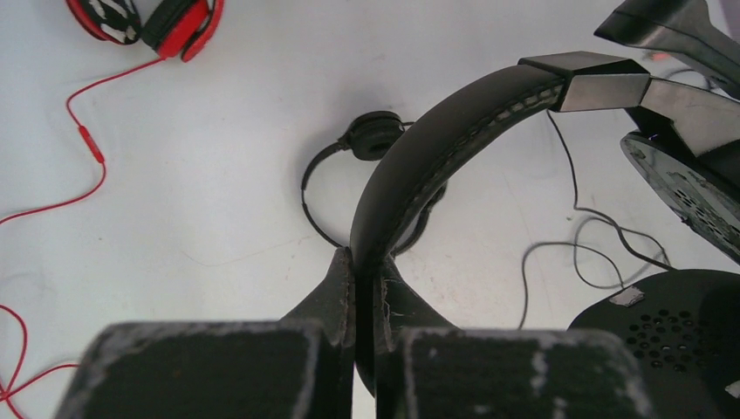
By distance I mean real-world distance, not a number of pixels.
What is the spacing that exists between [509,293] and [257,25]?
0.488 m

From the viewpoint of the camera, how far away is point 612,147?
0.550 m

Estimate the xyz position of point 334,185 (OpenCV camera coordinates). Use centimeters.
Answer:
(-4.9, -3.2, 48.3)

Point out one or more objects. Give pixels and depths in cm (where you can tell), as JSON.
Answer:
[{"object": "red cable", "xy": [91, 145]}, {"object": "headband", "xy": [454, 122], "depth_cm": 10.1}, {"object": "red headset", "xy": [174, 17]}]

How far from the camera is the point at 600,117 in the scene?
55.2 cm

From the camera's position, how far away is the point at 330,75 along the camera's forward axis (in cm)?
49.8

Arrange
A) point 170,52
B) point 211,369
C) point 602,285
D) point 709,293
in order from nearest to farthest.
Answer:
1. point 211,369
2. point 709,293
3. point 170,52
4. point 602,285

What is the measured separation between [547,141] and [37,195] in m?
0.653

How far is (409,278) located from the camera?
48.6 centimetres

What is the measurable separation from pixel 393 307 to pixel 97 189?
489 mm

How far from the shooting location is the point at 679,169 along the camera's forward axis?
120 millimetres

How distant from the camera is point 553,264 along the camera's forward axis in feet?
1.700

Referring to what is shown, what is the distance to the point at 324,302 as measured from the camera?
0.089 metres

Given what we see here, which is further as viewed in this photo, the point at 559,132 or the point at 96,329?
the point at 559,132

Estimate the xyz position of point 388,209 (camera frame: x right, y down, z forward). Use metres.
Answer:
(0.004, 0.000, 0.105)

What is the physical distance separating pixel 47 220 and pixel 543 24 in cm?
70.4

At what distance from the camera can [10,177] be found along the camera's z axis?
429mm

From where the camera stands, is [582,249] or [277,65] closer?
[277,65]
